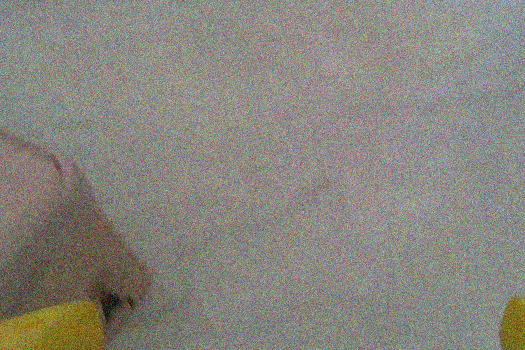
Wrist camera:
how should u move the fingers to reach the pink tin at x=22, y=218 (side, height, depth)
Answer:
0.086m left; 0.004m up; 0.036m forward
